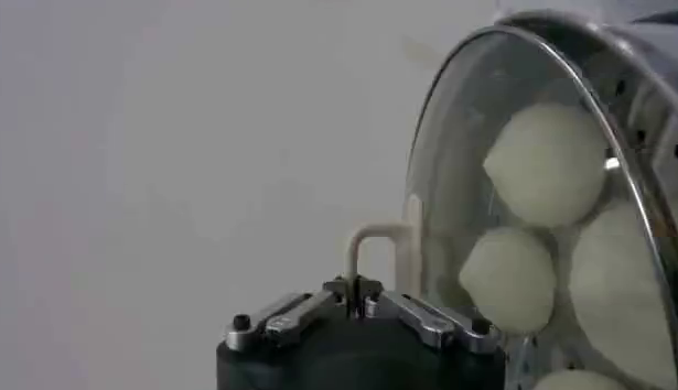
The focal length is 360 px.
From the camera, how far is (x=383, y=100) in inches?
21.83

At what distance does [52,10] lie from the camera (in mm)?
537

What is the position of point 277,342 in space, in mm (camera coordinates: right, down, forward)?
(-21, 50, 122)

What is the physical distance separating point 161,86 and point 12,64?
8.50 inches

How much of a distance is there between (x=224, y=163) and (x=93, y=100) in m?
0.214

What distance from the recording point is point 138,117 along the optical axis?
20.40 inches

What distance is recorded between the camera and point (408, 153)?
0.542 meters

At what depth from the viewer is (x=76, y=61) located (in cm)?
52.6

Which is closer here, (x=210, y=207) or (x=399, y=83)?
(x=210, y=207)

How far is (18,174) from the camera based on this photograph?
1.612ft

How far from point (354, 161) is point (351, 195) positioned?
0.051 m

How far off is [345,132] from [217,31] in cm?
25.3

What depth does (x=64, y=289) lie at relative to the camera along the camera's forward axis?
0.470 m

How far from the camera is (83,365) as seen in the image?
45.5cm

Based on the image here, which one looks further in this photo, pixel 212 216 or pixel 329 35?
pixel 329 35

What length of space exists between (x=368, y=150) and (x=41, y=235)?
46.5 centimetres

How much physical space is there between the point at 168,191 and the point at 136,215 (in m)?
0.053

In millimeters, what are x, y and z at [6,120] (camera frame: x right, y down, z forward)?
(-471, -105, 503)

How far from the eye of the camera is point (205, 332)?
0.472 m

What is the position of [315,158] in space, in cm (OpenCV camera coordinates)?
(-3.4, -5.4, 52.8)
